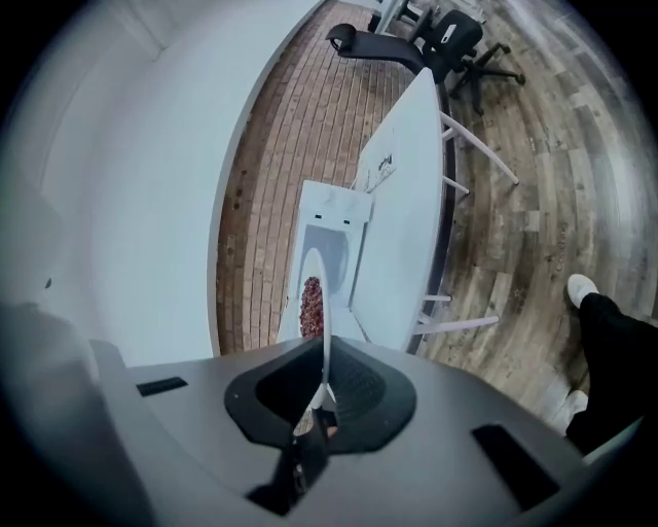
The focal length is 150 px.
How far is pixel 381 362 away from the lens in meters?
0.069

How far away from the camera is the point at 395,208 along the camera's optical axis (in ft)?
1.180

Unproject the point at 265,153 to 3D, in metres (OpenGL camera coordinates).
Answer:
(-0.353, 0.609, -0.705)

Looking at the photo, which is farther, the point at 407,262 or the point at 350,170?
the point at 350,170

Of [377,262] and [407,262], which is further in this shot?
[377,262]

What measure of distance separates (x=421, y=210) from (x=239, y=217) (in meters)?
0.831

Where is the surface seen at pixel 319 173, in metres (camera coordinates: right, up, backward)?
(-0.059, 0.498, -0.770)

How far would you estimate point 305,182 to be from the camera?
46.8cm

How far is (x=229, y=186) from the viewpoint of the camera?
703 mm

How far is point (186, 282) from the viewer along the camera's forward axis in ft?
2.029

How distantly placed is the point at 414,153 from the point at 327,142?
672mm

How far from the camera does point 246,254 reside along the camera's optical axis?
0.781 m

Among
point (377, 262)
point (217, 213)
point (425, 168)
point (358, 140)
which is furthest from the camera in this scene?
point (358, 140)

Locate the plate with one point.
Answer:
[324,335]

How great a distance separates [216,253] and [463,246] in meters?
1.429

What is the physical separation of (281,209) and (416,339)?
1250 mm

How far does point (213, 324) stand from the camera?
0.719 meters

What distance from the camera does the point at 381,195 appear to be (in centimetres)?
44.2
